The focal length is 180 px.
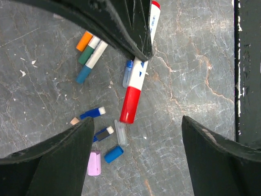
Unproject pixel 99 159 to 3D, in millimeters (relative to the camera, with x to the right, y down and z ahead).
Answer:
(-52, 103, 299)

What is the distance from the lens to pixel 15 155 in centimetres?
7.7

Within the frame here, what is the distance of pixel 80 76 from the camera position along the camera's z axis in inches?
11.13

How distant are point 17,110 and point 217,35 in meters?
0.35

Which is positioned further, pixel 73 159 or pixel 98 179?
pixel 98 179

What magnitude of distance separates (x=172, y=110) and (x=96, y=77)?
139mm

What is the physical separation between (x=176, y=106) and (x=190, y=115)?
0.03 m

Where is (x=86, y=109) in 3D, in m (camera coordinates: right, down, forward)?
(-0.074, 0.019, 0.299)

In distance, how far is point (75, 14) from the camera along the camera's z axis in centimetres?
10.2

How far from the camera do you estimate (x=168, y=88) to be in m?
0.29

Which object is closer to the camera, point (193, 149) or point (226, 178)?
point (226, 178)

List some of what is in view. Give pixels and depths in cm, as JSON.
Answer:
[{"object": "red cap", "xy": [130, 104], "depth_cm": 14.7}]

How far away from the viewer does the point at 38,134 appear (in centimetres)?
30.6

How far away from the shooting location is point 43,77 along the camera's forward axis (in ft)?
0.96

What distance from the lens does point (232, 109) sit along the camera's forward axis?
29.7cm

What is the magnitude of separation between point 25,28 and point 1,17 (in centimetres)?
3.7

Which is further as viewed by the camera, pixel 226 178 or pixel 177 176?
pixel 177 176

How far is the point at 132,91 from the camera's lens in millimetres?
149
